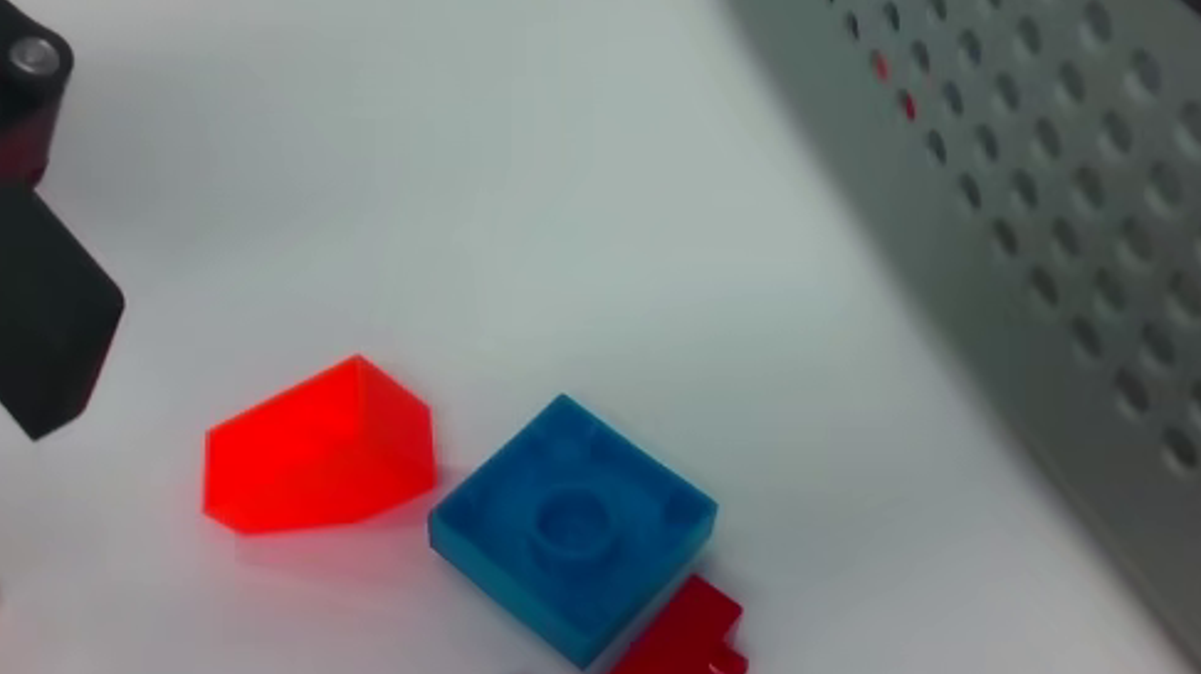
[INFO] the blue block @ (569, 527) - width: 3.4 cm
